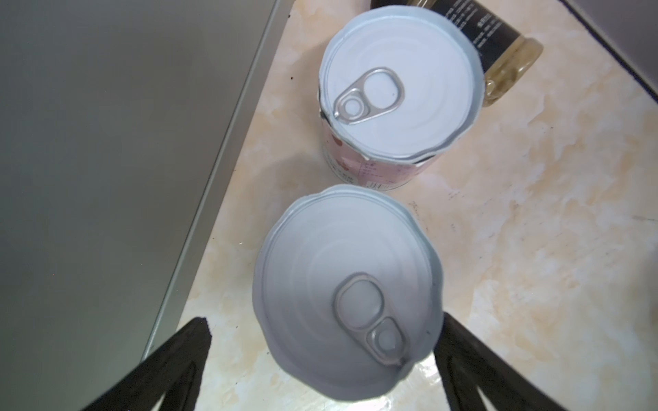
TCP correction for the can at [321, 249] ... right 0.002 m, up 0.026 m
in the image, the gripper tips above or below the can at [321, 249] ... below
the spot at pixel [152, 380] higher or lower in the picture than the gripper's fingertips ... lower
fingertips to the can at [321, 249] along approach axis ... 0.014 m
